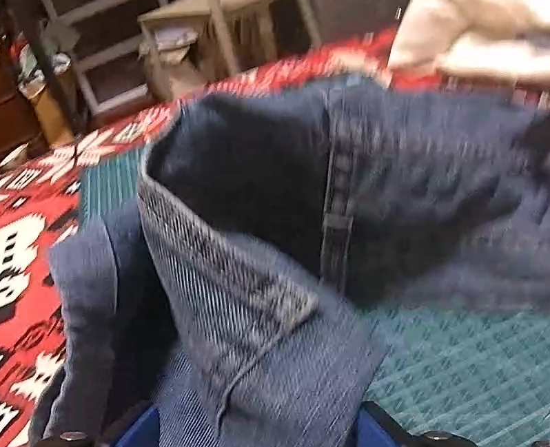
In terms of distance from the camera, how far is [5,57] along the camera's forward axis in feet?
5.425

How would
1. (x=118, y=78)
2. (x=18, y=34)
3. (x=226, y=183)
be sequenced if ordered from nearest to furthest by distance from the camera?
(x=226, y=183) < (x=18, y=34) < (x=118, y=78)

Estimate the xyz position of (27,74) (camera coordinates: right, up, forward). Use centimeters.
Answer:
(-90.6, 58.0, 170.0)

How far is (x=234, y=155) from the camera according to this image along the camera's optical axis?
0.675ft

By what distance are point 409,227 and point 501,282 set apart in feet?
0.193

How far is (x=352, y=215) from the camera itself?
0.228 metres

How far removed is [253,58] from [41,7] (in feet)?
2.899

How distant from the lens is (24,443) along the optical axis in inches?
9.56

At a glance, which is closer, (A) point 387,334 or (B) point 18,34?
(A) point 387,334

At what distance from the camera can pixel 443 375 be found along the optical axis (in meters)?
0.222

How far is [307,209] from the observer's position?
0.228m

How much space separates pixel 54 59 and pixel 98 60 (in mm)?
243

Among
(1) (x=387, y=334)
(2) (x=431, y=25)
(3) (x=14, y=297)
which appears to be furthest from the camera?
(2) (x=431, y=25)

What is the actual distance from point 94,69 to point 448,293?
202.1 cm

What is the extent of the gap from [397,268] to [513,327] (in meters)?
0.067

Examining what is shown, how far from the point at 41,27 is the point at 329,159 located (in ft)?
6.484

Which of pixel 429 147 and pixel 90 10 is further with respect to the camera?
pixel 90 10

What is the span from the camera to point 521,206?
0.787 ft

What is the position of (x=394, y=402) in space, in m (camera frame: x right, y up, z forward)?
(0.055, -0.080, 0.217)

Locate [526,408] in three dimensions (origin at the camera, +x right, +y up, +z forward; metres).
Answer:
(0.112, -0.078, 0.197)

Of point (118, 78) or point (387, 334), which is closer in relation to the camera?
point (387, 334)

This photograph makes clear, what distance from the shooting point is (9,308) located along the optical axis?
1.123 feet

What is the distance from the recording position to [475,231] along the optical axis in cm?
24.3
